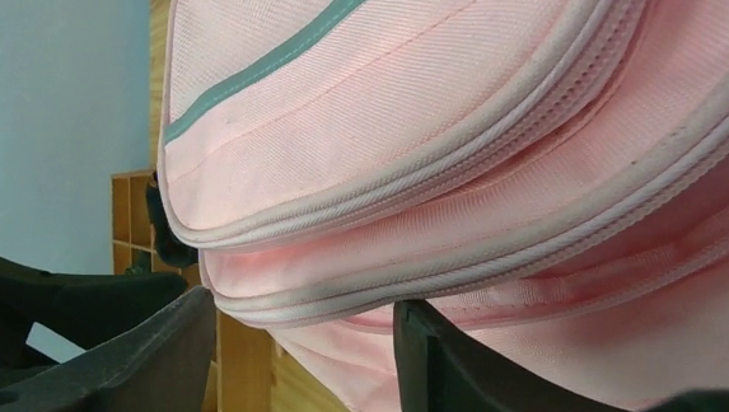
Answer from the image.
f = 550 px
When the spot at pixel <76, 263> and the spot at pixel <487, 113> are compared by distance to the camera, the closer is the spot at pixel <487, 113>.
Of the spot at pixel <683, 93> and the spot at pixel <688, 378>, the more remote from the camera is the spot at pixel <688, 378>.
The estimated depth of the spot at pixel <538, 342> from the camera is 158 millimetres.
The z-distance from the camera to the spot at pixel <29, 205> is 672 millimetres.
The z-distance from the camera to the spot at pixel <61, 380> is 79 millimetres.
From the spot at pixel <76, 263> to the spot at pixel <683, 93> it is 758 millimetres.
